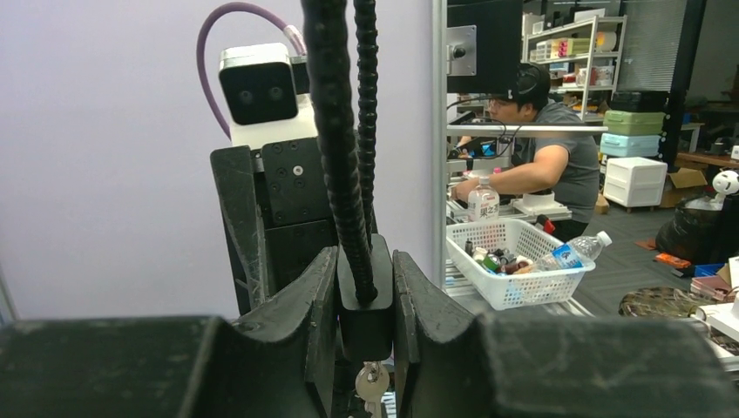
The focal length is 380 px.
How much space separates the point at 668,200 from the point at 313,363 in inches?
192.11

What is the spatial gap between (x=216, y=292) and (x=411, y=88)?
65.9 cm

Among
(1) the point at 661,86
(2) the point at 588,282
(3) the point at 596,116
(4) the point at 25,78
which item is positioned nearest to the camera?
(4) the point at 25,78

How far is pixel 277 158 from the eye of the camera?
0.739ft

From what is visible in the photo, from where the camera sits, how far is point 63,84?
0.746 metres

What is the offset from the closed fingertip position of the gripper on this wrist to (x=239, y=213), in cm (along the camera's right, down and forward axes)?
(-6.6, -1.6, 4.9)

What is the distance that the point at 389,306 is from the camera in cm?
11.6

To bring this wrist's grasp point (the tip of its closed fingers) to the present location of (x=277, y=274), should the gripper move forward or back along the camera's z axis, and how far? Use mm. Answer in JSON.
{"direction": "forward", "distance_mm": 76}

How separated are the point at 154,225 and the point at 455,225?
786 mm

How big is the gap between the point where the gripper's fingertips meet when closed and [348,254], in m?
0.042

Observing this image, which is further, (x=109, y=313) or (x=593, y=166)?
(x=593, y=166)

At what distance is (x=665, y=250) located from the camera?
2817mm

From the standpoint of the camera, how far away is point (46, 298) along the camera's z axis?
866mm

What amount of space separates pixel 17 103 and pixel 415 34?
2.675 ft

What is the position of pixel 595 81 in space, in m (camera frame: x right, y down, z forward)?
(2.750, -1.567, 4.536)

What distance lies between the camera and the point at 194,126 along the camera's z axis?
0.794 m

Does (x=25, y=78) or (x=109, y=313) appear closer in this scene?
(x=25, y=78)

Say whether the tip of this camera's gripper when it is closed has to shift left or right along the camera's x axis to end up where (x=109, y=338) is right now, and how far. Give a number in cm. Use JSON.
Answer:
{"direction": "left", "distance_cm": 2.0}

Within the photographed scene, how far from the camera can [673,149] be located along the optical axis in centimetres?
407.0

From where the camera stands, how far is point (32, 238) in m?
0.825

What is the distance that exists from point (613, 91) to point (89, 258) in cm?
529.4

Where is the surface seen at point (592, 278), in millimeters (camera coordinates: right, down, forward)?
(1564, 478, 2624)

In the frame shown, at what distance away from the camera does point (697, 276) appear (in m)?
2.537

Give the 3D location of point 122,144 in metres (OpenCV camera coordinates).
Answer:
(-0.523, -0.138, 0.790)

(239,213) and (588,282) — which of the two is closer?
(239,213)

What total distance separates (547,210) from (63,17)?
56.22 inches

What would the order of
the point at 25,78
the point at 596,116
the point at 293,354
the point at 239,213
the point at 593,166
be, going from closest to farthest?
1. the point at 293,354
2. the point at 239,213
3. the point at 25,78
4. the point at 593,166
5. the point at 596,116
